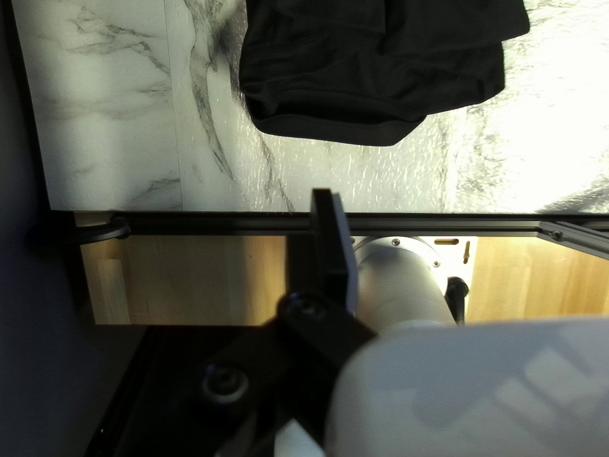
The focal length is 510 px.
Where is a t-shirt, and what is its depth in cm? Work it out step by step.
Location: (384, 19)
Opposite edges: (243, 44), (500, 44)
Apparent span = 500 − 243 = 257 px
Real span ≈ 24.7 cm
Depth = focal length × real span / apparent span = 510 × 24.7 / 257 = 49.0 cm
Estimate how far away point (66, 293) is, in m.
0.684
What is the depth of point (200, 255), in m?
0.628
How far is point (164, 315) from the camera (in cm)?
67.0
